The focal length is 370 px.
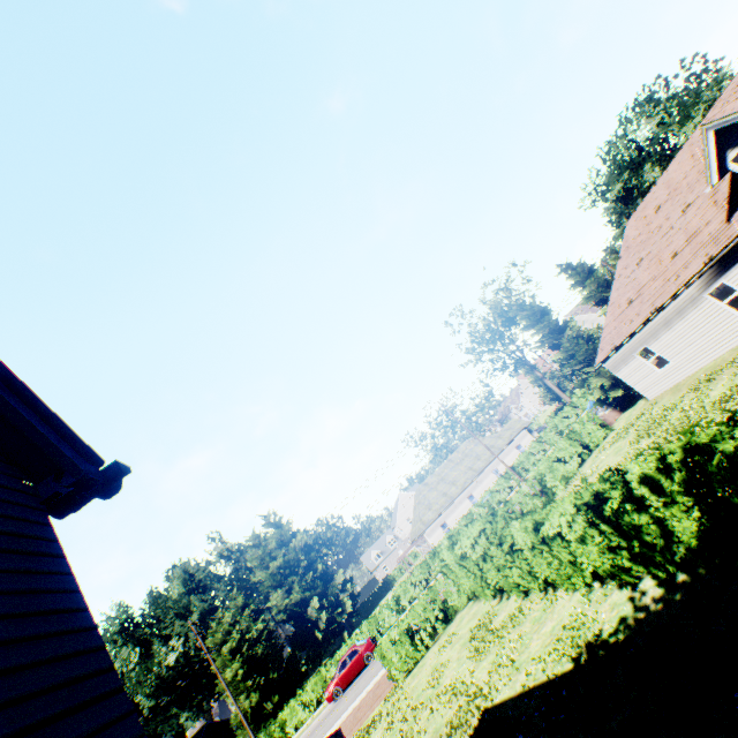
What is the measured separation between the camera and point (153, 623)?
57.4 metres

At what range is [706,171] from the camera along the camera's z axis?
1400 cm

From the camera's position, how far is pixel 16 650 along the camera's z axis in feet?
7.20

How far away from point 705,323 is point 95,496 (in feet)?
76.5

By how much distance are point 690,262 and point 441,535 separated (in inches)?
1489

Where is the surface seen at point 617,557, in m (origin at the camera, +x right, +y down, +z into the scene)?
(5.87, 4.45, 8.71)

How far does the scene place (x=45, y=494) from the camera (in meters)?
3.45

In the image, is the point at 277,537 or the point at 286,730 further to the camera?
the point at 277,537

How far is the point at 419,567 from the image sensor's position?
114ft

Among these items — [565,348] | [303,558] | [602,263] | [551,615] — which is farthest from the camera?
[303,558]

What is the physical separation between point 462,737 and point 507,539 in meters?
5.17

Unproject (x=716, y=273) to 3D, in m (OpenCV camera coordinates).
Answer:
(15.01, -4.11, 15.93)

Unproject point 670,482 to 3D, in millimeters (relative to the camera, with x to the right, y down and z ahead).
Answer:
(5328, 2007, 6520)

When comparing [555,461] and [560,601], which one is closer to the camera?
[560,601]

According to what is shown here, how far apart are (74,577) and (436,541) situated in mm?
46450

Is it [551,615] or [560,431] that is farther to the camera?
[560,431]

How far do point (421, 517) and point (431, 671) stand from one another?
32.2 m

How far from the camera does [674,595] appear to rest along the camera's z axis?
24.4 ft

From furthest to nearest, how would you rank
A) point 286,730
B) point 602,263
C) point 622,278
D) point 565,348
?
1. point 602,263
2. point 286,730
3. point 565,348
4. point 622,278

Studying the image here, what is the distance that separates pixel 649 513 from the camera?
23.8ft

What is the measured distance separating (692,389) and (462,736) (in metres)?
17.0

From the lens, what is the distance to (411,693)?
15281 mm

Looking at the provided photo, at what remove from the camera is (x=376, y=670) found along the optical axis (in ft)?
78.3
